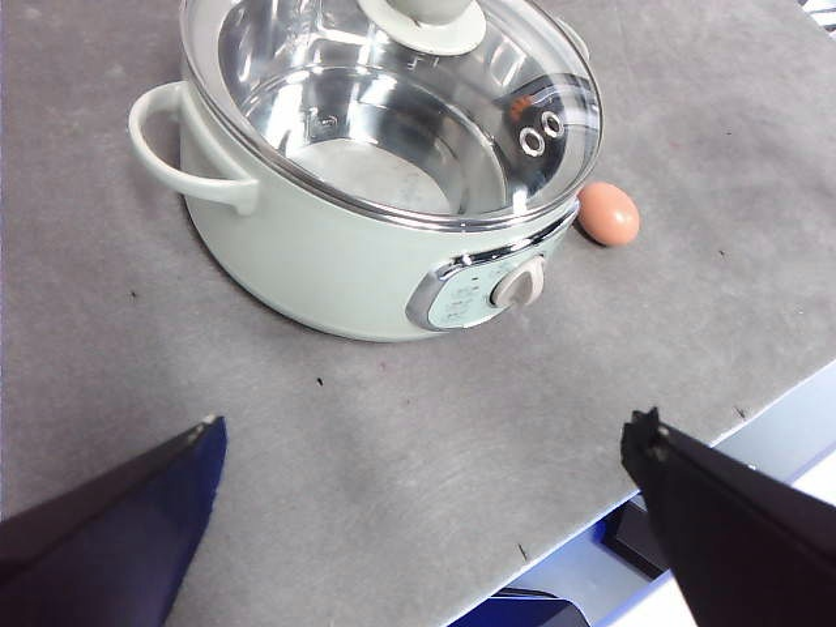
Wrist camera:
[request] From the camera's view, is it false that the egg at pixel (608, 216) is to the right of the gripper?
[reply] no
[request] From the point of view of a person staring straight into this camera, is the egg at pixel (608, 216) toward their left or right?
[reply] left
